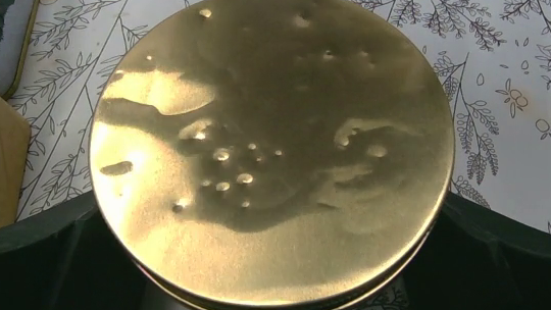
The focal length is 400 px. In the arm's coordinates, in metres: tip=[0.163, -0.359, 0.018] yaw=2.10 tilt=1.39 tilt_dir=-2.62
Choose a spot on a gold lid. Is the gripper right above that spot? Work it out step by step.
Gold lid: at (271, 145)
Where the gripper would land: (275, 169)
Error right in the picture: about -0.001 m
Error up in the picture: about -0.020 m, ignoring height (the point only appears above the landing spot because of the viewpoint)
Picture right, in the arm's axes = (cos(yaw), sin(yaw)) = (cos(2.10), sin(2.10)) = (-0.505, 0.863)
Picture up, in the arm's axes = (-sin(yaw), cos(yaw)) = (-0.863, -0.505)
Move = error right * picture right + error up * picture up = -0.001 * (-0.505, 0.863) + (-0.020) * (-0.863, -0.505) = (0.018, 0.009) m
Target = tip + move = (0.163, -0.359) + (0.018, 0.009) = (0.181, -0.350) m
Length of the move = sqrt(0.018^2 + 0.009^2) = 0.02012 m
Lined up (within 0.02 m)? 0.02012 >= 0.02, so no
